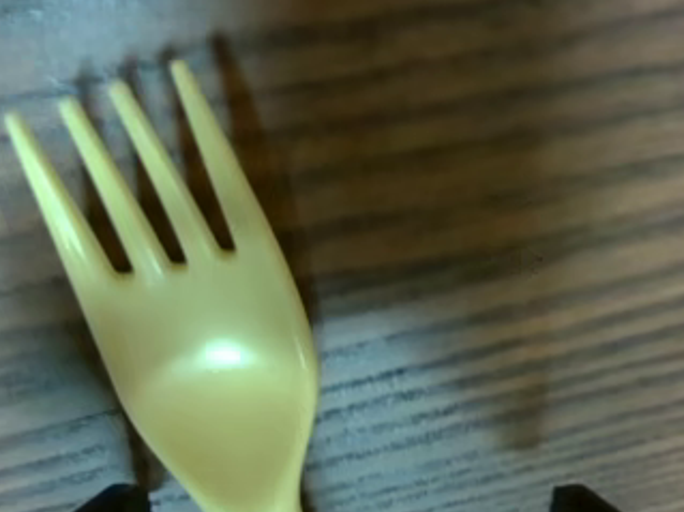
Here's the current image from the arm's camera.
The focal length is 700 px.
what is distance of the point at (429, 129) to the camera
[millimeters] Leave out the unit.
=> 81
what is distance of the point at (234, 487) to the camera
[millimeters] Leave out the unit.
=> 89
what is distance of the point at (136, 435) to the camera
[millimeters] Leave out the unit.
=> 96
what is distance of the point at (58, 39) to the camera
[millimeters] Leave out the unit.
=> 72
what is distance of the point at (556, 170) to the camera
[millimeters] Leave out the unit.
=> 84
